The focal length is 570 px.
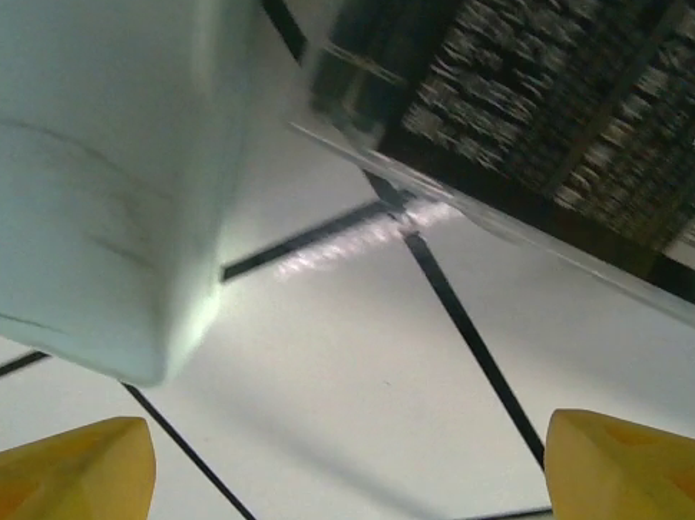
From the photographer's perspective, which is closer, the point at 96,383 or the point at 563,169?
the point at 563,169

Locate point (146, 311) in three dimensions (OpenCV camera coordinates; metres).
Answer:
(-0.040, 0.010, 0.112)

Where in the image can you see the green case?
[63, 100]

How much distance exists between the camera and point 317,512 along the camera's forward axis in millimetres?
180

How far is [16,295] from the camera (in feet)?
0.397

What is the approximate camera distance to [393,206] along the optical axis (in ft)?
0.377

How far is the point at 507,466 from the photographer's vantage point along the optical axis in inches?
5.88

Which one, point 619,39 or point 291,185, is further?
point 291,185

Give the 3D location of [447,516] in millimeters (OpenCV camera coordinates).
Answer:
(29, 74, 166)

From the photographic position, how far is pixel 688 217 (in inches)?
3.67

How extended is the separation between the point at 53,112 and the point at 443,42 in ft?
0.218

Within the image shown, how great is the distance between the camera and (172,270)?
10.6cm

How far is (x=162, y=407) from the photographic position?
168 millimetres

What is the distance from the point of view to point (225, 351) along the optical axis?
0.149 metres

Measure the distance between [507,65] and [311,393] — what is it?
0.320ft

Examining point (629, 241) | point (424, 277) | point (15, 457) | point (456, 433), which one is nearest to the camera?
point (15, 457)

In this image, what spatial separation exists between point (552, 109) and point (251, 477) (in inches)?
5.58

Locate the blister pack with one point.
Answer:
[563,129]

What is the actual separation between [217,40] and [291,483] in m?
0.135
